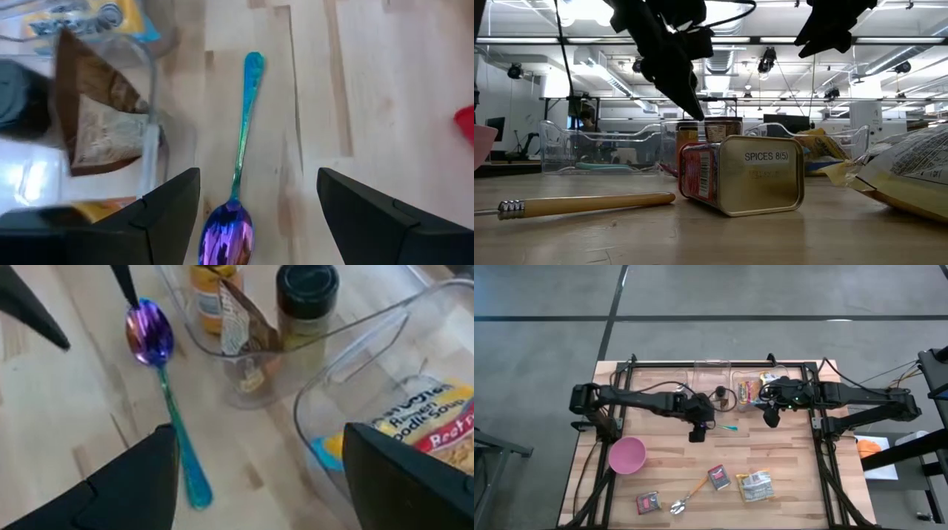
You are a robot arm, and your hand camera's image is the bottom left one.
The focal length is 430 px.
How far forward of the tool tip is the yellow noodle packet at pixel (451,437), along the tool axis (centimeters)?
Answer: 14.8
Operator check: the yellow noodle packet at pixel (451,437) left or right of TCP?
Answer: right
